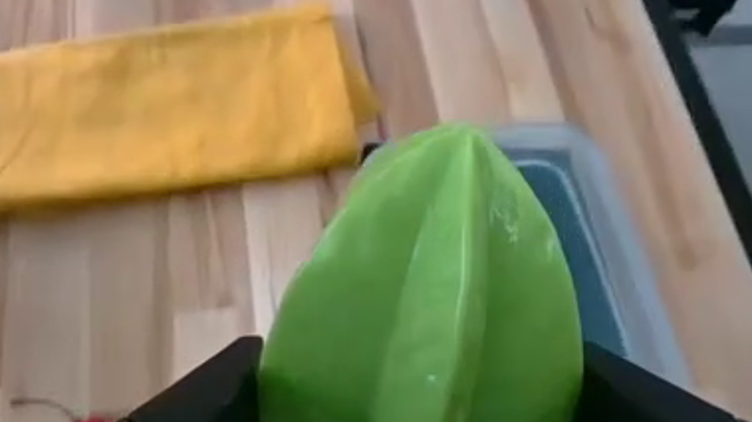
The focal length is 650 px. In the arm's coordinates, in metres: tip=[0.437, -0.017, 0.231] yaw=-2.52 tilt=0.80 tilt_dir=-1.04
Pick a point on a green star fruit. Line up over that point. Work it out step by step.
Green star fruit: at (423, 351)
Where the gripper would land: (423, 371)
Offset right in the image ≈ -0.005 m
Offset up in the image ≈ -0.005 m (as if seen from straight overhead; perspective puts the point's pixel above the landing spot)
Image right, in the arm's axes = (cos(yaw), sin(yaw)) = (cos(-2.52), sin(-2.52)) = (-0.813, -0.582)
Image up, in the arm's axes = (-sin(yaw), cos(yaw)) = (0.582, -0.813)
Move = offset right · image right + offset up · image up = -0.005 · (-0.813, -0.582) + (-0.005) · (0.582, -0.813) = (0.001, 0.007) m
Goal = tip + move = (0.437, -0.017) + (0.001, 0.007) = (0.438, -0.010) m
Length of the move = √(0.001² + 0.007²) = 0.007 m
Lined up to begin with (within 0.02 m)? 0.007 < 0.02, so yes
